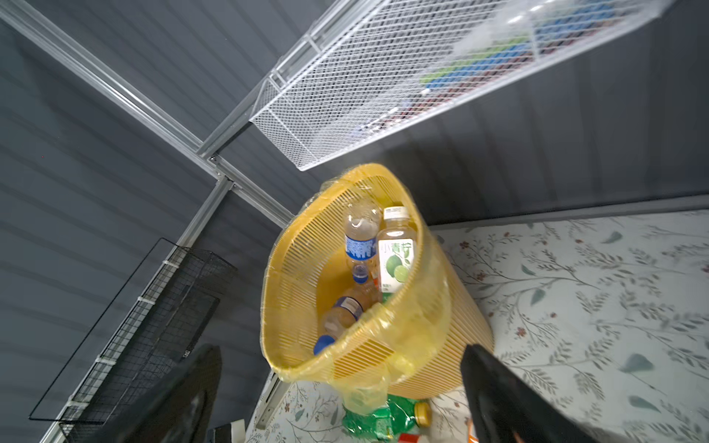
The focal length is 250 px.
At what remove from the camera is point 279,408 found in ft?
2.06

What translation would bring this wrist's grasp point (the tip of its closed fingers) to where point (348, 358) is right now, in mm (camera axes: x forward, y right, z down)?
(161, 8, 87)

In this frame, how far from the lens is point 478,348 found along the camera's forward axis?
8.8cm

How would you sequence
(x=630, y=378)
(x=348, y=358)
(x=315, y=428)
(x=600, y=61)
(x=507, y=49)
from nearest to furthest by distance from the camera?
(x=507, y=49) → (x=348, y=358) → (x=600, y=61) → (x=630, y=378) → (x=315, y=428)

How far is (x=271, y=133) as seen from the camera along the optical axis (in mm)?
365

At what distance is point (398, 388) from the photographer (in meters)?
0.36

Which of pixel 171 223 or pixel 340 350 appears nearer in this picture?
pixel 340 350

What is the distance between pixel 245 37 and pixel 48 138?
1.600 feet

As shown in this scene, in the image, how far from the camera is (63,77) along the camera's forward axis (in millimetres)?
543

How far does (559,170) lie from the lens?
404 millimetres

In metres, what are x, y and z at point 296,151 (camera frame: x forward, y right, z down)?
(0.373, -0.068, -0.091)

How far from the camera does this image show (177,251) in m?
0.64

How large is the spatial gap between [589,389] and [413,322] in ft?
0.96

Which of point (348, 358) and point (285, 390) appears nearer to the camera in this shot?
point (348, 358)

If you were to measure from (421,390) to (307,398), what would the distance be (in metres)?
0.33

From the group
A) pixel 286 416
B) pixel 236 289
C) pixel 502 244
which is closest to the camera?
pixel 502 244

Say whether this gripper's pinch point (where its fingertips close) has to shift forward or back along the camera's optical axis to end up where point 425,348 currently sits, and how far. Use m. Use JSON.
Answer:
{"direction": "forward", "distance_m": 0.145}

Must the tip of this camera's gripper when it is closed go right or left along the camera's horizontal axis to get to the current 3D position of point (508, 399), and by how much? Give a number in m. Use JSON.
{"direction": "right", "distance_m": 0.048}

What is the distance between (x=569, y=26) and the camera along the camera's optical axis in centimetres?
18.0

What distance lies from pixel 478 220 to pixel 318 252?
0.38m

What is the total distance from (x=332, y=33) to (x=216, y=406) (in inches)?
33.95

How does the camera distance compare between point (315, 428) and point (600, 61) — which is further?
point (315, 428)

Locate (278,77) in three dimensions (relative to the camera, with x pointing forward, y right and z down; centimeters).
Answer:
(39.2, -10.0, -20.5)

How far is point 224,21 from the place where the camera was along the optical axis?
0.39m

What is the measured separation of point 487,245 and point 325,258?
1.072 ft

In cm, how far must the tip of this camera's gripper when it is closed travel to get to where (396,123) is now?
24.2

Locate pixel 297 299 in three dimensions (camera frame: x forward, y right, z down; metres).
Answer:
(0.415, -0.074, 0.130)
